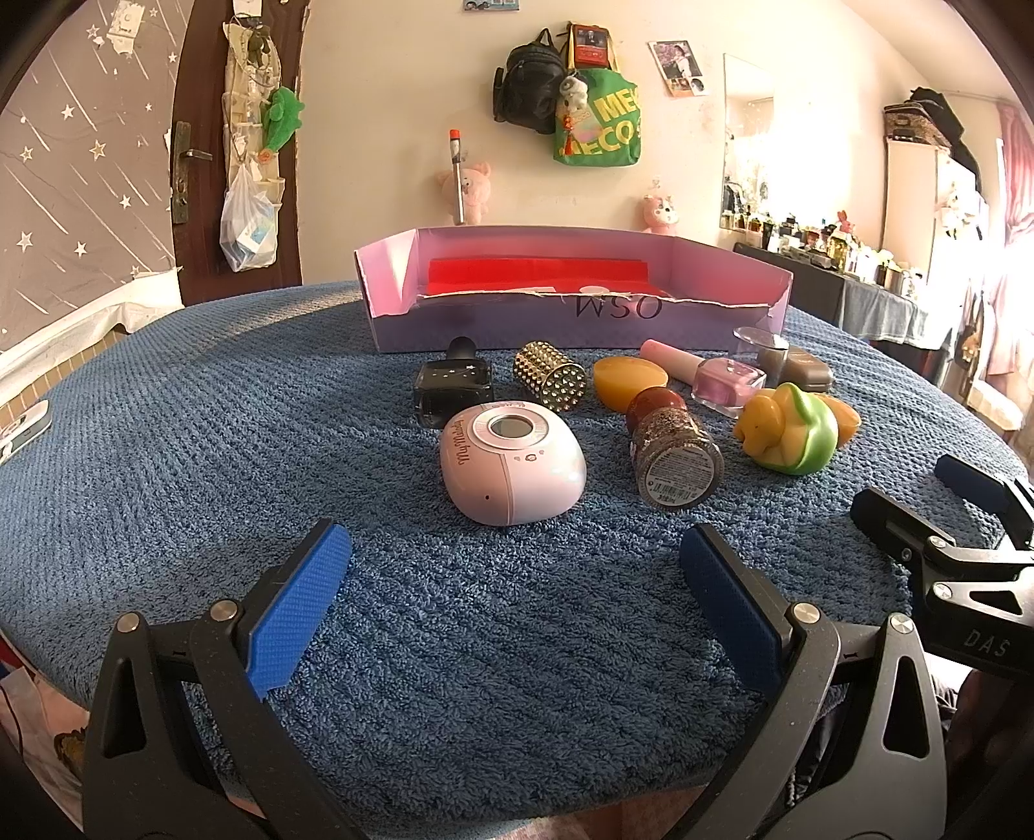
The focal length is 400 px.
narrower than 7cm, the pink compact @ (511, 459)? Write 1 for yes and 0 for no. 1
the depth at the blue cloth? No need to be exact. 8cm
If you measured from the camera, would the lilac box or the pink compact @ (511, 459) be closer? the pink compact
